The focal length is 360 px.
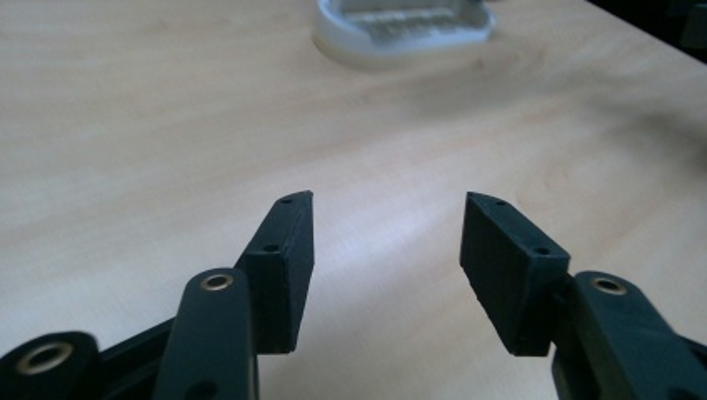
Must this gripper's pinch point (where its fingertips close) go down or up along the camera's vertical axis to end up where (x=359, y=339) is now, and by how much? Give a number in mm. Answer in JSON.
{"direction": "down", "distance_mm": 46}

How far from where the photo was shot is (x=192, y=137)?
182 millimetres

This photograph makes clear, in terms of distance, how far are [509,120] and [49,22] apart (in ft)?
0.991

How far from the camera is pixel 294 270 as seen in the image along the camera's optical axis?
3.05 inches

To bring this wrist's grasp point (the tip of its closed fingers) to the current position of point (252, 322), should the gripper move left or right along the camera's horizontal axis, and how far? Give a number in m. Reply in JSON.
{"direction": "left", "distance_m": 0.027}

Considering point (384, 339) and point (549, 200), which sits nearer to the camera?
point (384, 339)

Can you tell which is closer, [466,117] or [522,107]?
[466,117]

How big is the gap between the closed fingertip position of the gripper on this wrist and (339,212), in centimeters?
6.2

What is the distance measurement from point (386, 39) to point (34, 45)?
0.215 m

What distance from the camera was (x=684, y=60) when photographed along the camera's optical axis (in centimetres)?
42.1

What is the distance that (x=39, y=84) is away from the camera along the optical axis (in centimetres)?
18.3

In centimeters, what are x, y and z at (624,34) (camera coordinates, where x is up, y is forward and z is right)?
(20.6, 44.3, 33.4)

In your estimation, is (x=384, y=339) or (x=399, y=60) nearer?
(x=384, y=339)

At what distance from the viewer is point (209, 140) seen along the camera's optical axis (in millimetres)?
184

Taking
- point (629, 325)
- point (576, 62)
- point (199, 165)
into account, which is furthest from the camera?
point (576, 62)

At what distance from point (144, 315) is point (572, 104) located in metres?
0.329

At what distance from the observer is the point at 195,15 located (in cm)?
25.7

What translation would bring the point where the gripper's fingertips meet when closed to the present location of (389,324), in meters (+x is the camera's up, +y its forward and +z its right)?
(-0.042, 0.031, 0.005)

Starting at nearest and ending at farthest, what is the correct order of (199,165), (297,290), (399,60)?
(297,290), (199,165), (399,60)

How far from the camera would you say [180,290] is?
0.440 feet

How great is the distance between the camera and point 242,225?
0.157 metres

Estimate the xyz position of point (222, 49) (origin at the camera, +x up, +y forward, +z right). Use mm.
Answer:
(100, 238, -87)

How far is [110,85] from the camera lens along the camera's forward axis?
0.193m

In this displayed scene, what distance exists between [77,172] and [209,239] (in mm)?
67

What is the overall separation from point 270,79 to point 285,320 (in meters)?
0.187

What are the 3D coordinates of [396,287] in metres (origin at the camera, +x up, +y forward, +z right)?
(-0.037, 0.156, 0.018)

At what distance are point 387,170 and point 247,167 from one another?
7.4 centimetres
